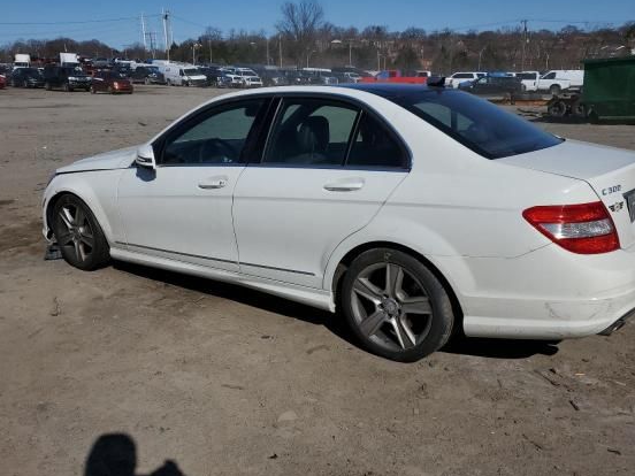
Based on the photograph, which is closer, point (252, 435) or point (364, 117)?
point (252, 435)

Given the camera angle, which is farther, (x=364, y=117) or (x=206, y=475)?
(x=364, y=117)

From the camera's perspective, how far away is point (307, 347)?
12.9 feet

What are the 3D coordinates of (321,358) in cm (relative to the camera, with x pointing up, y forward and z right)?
(-74, 378, 2)

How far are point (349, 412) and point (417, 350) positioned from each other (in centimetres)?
61

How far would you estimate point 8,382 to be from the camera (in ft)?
11.7

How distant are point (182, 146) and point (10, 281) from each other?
2045 millimetres

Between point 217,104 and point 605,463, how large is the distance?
10.7 feet

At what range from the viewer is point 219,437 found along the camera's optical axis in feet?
9.79

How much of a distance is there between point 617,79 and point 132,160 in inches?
743

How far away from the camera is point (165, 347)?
394cm

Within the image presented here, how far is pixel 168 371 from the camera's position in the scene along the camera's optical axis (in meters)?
3.64

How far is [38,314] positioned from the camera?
179 inches

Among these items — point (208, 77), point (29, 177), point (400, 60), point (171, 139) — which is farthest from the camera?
point (400, 60)

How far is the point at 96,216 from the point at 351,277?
2506mm

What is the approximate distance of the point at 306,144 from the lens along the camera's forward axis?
13.1 ft

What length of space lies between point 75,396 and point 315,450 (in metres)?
1.44

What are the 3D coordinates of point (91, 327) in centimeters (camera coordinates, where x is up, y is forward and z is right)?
(-63, 429, -159)

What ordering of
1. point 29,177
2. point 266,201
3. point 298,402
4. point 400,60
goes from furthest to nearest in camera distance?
point 400,60 → point 29,177 → point 266,201 → point 298,402

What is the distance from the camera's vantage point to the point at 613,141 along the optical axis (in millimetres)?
14610

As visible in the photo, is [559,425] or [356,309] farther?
[356,309]

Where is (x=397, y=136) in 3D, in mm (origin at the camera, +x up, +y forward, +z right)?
(586, 3532, 461)

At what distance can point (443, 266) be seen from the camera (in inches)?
130
